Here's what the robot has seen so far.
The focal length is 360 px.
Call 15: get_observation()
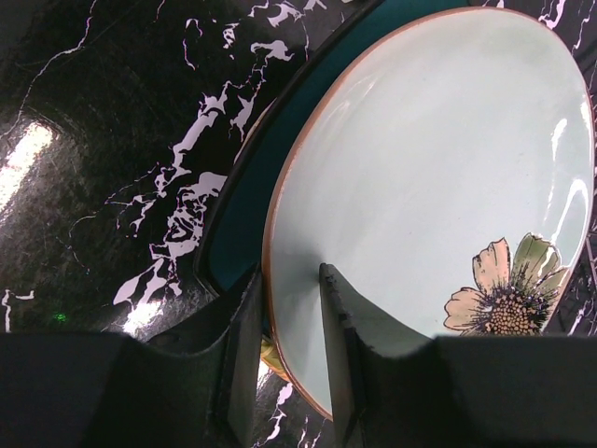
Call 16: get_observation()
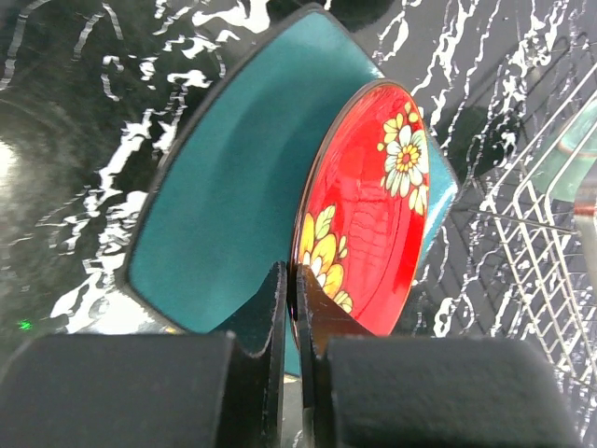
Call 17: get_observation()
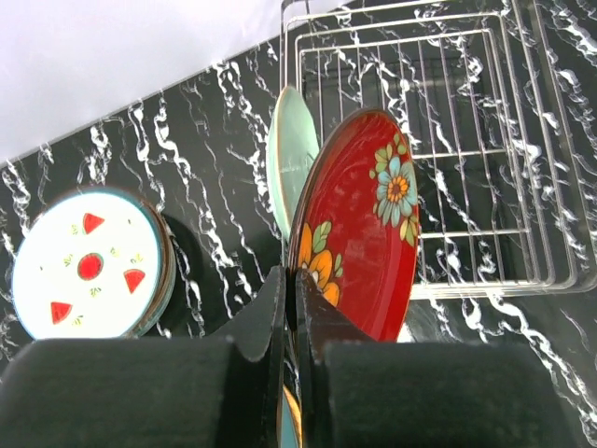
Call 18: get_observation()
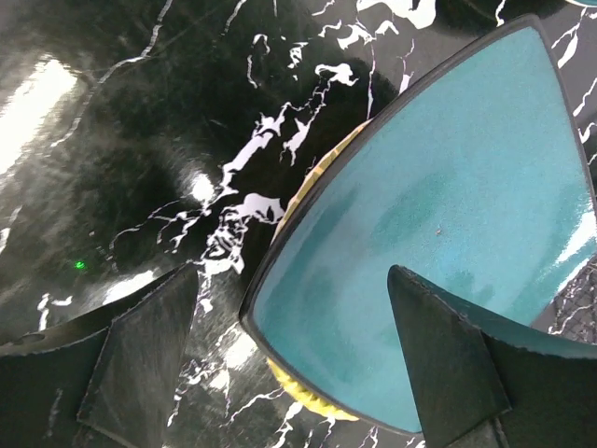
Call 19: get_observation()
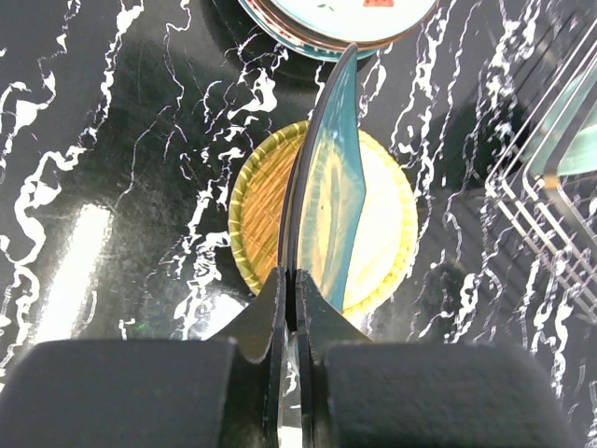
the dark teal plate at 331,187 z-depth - 7.8 inches
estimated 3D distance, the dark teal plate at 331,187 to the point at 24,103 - 9.7 inches
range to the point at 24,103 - 10.6 inches
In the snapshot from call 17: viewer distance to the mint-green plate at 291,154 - 14.7 inches
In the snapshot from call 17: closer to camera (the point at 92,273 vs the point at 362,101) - the point at 92,273
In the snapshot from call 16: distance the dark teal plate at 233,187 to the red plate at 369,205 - 3.0 inches
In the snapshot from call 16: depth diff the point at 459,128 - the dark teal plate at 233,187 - 6.3 inches
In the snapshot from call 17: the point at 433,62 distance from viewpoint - 21.6 inches
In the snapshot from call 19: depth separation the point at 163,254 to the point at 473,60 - 4.7 inches
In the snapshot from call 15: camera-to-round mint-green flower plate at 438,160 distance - 6.3 inches
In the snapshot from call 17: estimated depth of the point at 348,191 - 7.8 inches
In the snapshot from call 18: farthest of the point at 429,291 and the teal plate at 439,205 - the teal plate at 439,205
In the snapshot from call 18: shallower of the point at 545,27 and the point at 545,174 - the point at 545,174
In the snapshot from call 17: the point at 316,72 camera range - 22.5 inches
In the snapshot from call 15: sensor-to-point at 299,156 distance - 4.8 inches
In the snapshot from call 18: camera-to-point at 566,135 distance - 7.0 inches
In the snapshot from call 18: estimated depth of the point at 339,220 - 5.8 inches
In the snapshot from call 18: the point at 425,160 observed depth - 6.1 inches
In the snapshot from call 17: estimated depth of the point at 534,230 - 18.4 inches
